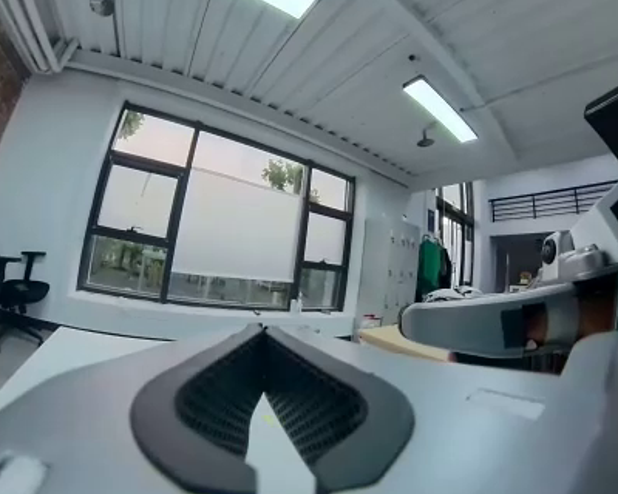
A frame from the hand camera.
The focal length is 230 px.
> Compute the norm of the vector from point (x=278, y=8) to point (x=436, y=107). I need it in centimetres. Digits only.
154.7
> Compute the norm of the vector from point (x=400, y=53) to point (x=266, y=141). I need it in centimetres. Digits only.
187.7
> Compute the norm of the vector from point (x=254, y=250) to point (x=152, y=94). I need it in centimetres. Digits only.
220.7
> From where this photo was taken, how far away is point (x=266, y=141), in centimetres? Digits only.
281.8
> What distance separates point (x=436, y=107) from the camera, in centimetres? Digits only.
178.2
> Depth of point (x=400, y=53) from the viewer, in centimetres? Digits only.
159.0
